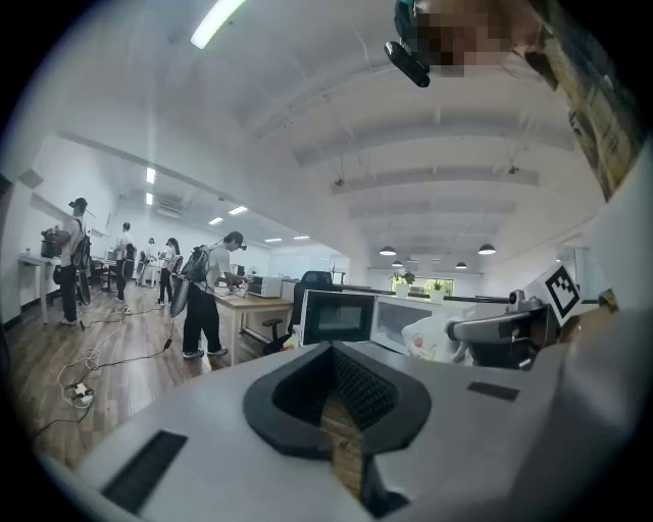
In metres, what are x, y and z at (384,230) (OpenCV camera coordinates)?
(2.008, -1.140, 5.313)

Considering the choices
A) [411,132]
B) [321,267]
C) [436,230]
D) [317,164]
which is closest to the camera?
[411,132]

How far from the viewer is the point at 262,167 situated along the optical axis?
251.8cm

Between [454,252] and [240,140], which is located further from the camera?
[454,252]

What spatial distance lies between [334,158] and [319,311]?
3217 millimetres

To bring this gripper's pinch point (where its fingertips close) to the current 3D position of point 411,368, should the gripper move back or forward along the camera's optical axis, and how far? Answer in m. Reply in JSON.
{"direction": "back", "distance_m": 0.049}

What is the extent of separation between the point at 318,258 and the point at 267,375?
5.65m

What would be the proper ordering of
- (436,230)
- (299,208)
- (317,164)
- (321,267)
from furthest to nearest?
1. (321,267)
2. (436,230)
3. (299,208)
4. (317,164)

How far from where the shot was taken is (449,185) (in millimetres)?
2803

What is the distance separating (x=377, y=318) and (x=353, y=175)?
3618 mm

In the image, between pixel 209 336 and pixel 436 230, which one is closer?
pixel 209 336

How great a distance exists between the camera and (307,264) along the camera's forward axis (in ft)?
18.18

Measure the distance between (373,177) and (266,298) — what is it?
3517mm

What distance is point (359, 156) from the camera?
276.2 cm

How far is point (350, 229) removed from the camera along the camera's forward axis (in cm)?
534.7

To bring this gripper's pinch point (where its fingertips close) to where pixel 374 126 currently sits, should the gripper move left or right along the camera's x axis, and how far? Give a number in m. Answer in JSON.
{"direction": "right", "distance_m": 0.785}

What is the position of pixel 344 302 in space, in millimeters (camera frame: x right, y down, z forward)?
(71, 181, 679)

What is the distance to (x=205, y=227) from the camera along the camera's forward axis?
444.4cm

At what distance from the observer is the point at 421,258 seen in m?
5.44

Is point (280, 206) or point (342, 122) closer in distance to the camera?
point (342, 122)

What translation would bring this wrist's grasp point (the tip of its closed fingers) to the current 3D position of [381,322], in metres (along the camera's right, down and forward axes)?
(0.276, 0.274, 0.668)

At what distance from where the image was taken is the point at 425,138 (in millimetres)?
1831

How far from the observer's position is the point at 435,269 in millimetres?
5123

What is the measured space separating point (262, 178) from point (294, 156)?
3.243ft

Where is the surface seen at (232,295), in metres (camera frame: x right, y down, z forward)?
(-1.088, 0.371, 1.554)

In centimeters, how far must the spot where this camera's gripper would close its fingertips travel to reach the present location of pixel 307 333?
56.5

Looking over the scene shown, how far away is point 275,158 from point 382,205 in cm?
310.7
